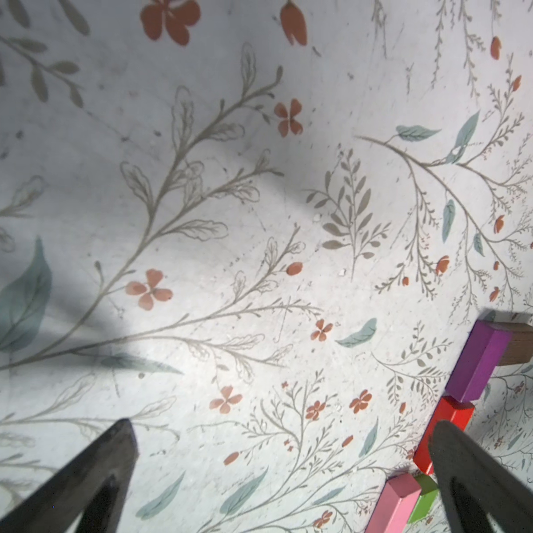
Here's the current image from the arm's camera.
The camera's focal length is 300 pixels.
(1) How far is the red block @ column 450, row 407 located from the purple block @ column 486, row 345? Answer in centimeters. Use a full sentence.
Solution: The straight-line distance between the red block @ column 450, row 407 and the purple block @ column 486, row 345 is 5.4 cm.
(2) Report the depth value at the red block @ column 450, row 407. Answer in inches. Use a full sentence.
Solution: From the viewpoint of this photo, the red block @ column 450, row 407 is 9.1 in away.
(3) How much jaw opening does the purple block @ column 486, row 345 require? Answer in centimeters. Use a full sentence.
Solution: In reality, the purple block @ column 486, row 345 is 2.7 cm wide.
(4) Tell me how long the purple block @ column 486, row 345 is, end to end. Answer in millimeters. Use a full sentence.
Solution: In real life, the purple block @ column 486, row 345 is about 58 mm long.
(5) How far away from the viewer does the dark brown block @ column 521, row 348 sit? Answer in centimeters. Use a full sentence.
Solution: The estimated depth of the dark brown block @ column 521, row 348 from the camera is 24.4 cm.
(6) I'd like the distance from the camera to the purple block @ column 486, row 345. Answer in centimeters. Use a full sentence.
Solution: The z-distance from the camera to the purple block @ column 486, row 345 is 21.5 cm.
